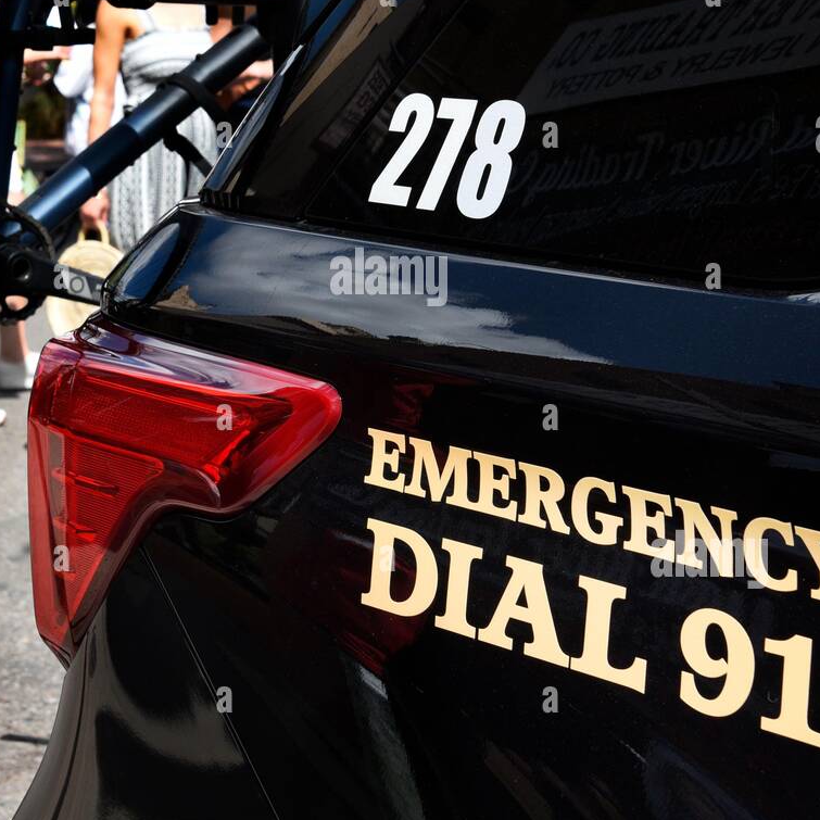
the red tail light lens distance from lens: 2.45 metres
